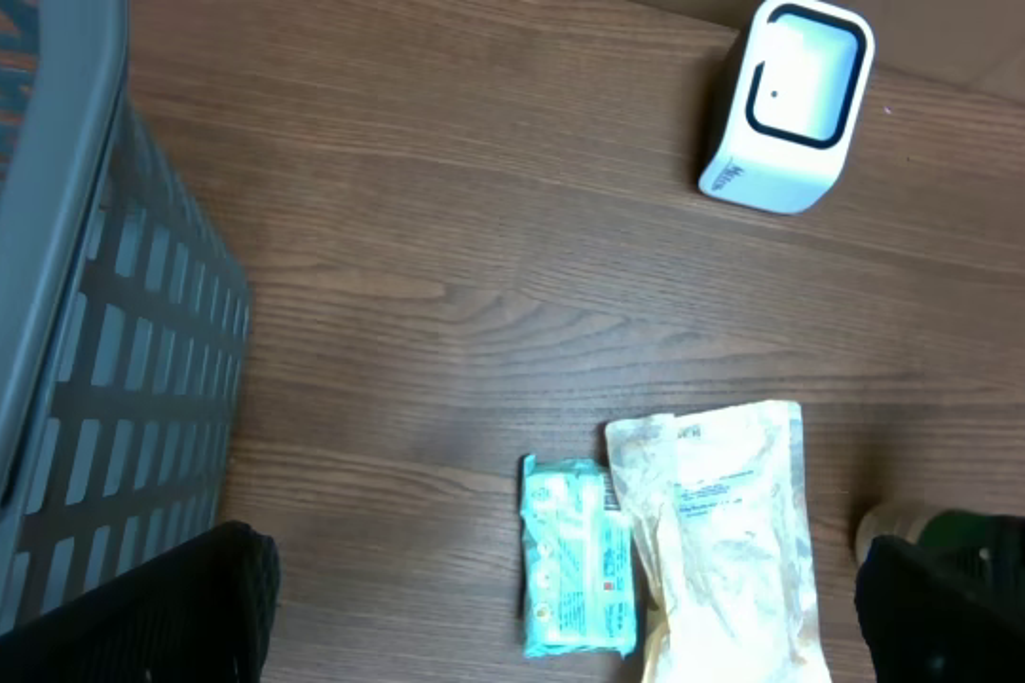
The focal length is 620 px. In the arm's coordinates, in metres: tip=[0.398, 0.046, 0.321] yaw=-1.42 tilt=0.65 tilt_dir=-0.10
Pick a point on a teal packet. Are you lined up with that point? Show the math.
Teal packet: pixel (579, 604)
Going straight down, the gripper lands at: (469, 472)
Offset right in the image ≈ 0.071 m
Offset up in the image ≈ -0.080 m
Image right, in the arm's axes = (cos(yaw), sin(yaw)) = (cos(-1.42), sin(-1.42)) = (0.150, -0.989)
Image up, in the arm's axes = (-sin(yaw), cos(yaw)) = (0.989, 0.150)
Move = offset right * image right + offset up * image up = 0.071 * (0.150, -0.989) + (-0.080) * (0.989, 0.150) = (-0.068, -0.082) m
Goal = tip + move = (0.398, 0.046) + (-0.068, -0.082) = (0.330, -0.036) m
Distance to move = sqrt((-0.068)^2 + (-0.082)^2) = 0.107 m
Lined up (within 0.02 m)? 0.107 >= 0.02, so no
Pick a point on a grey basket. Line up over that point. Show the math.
Grey basket: pixel (101, 296)
Going straight down, the gripper lands at: (469, 472)
Offset right in the image ≈ -0.121 m
Offset up in the image ≈ 0.060 m
Image right, in the arm's axes = (cos(yaw), sin(yaw)) = (cos(-1.42), sin(-1.42)) = (0.150, -0.989)
Image up, in the arm's axes = (-sin(yaw), cos(yaw)) = (0.989, 0.150)
Move = offset right * image right + offset up * image up = -0.121 * (0.150, -0.989) + 0.060 * (0.989, 0.150) = (0.041, 0.129) m
Goal = tip + move = (0.398, 0.046) + (0.041, 0.129) = (0.439, 0.175) m
Distance to move = sqrt(0.041^2 + 0.129^2) = 0.135 m
Lined up before moving (within 0.02 m)? 0.135 >= 0.02, so no
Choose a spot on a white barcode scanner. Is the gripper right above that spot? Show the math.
White barcode scanner: pixel (798, 63)
Going straight down, the gripper lands at: (469, 472)
Offset right in the image ≈ 0.206 m
Offset up in the image ≈ 0.274 m
Image right, in the arm's axes = (cos(yaw), sin(yaw)) = (cos(-1.42), sin(-1.42)) = (0.150, -0.989)
Image up, in the arm's axes = (-sin(yaw), cos(yaw)) = (0.989, 0.150)
Move = offset right * image right + offset up * image up = 0.206 * (0.150, -0.989) + 0.274 * (0.989, 0.150) = (0.302, -0.163) m
Goal = tip + move = (0.398, 0.046) + (0.302, -0.163) = (0.700, -0.117) m
Distance to move = sqrt(0.302^2 + (-0.163)^2) = 0.343 m
Lined up (within 0.02 m)? 0.343 >= 0.02, so no
